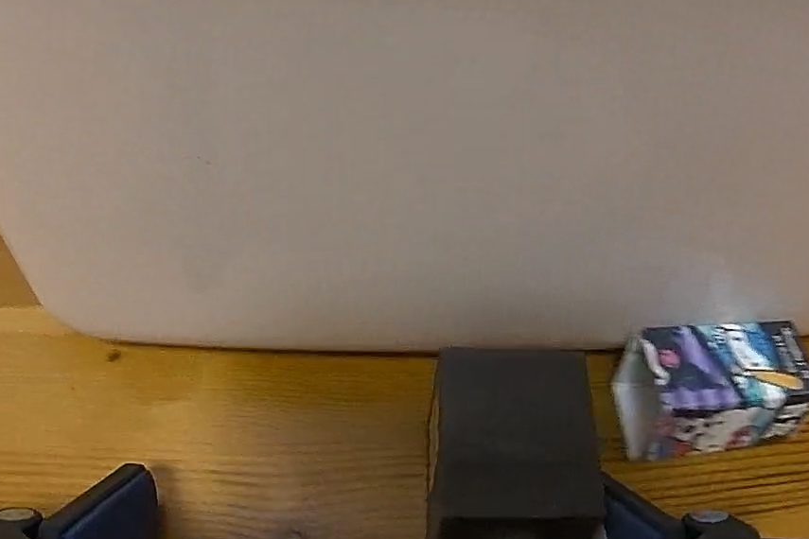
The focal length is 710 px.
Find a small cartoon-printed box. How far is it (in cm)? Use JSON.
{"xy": [692, 388], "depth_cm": 15.6}
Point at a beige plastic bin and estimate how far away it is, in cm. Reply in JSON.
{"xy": [365, 59], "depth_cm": 10.6}
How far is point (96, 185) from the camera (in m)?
0.131
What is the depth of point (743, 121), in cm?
11.4
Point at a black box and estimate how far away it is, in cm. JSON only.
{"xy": [513, 447], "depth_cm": 13.7}
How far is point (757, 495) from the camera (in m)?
0.162
